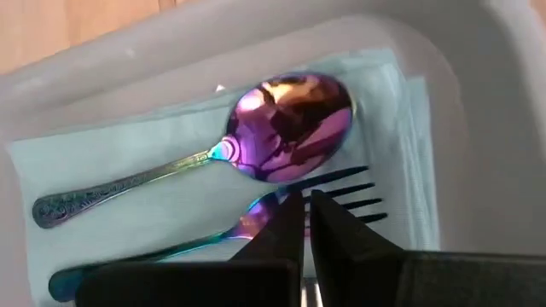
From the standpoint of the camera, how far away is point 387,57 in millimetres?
112

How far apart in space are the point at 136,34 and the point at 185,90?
0.039 m

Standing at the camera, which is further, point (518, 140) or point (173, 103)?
point (173, 103)

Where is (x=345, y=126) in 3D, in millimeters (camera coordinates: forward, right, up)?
(111, 27, 11)

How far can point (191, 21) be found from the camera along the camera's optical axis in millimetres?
135

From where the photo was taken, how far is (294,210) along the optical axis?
8.4cm

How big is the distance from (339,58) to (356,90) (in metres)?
0.018

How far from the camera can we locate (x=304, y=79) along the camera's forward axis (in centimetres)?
11.6

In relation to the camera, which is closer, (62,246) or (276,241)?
(276,241)

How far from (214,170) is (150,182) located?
1.55 inches

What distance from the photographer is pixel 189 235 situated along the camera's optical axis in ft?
0.464

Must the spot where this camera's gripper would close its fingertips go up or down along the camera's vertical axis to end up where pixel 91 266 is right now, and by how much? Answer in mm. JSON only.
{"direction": "down", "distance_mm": 46}

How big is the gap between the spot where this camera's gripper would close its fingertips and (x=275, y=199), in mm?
19

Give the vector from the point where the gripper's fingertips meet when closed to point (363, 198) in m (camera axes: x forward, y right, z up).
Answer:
(0.001, 0.024, 0.001)

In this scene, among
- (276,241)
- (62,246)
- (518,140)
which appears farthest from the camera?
(62,246)

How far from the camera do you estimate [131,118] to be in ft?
0.503

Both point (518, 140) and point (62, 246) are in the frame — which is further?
point (62, 246)

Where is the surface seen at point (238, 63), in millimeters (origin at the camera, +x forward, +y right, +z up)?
(136, -20, 45)

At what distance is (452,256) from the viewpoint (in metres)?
0.035

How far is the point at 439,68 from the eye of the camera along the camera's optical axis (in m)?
0.109

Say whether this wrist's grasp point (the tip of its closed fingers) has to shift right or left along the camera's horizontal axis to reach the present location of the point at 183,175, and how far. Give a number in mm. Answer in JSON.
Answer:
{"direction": "left", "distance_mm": 59}

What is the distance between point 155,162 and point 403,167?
121 mm

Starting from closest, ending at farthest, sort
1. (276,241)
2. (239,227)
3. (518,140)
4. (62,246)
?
1. (276,241)
2. (518,140)
3. (239,227)
4. (62,246)

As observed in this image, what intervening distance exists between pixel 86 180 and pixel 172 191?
0.200 ft

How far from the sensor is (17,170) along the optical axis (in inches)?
7.06

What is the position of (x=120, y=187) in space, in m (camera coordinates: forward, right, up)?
(0.152, -0.087, -0.018)

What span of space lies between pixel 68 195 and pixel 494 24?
22.3cm
